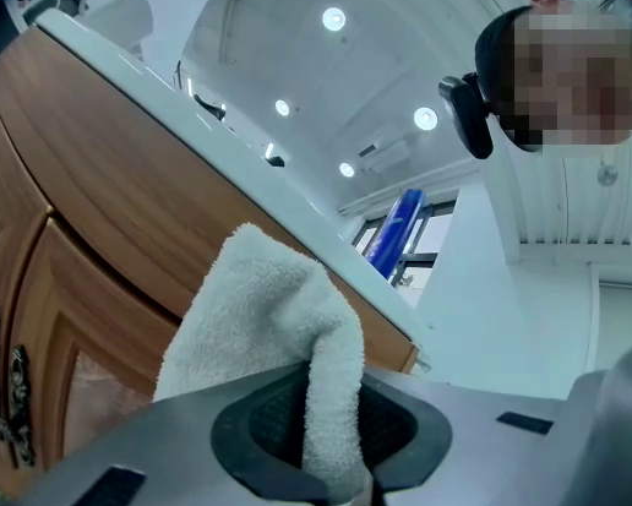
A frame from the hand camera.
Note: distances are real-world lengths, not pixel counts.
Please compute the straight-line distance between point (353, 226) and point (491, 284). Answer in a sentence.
A straight line from point (353, 226) to point (491, 284) would be 5.06 m long.
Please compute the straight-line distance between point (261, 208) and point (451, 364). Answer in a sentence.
A straight line from point (261, 208) to point (451, 364) would be 2.81 m long.
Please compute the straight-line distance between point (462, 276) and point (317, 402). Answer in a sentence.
A straight line from point (462, 276) to point (317, 402) would be 3.38 m long.
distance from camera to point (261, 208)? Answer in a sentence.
The range from the camera to point (261, 208) is 0.10 m.
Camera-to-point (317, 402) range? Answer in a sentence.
The range from the camera to point (317, 402) is 0.06 m.
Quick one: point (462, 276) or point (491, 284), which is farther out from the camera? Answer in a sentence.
Between point (462, 276) and point (491, 284), the one that lies farther from the camera is point (462, 276).
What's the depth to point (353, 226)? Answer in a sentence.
The camera is separated from point (353, 226) by 6.72 m.
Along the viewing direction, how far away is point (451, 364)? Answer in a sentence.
From where the picture was taken, point (451, 364) is about 1.77 m away.
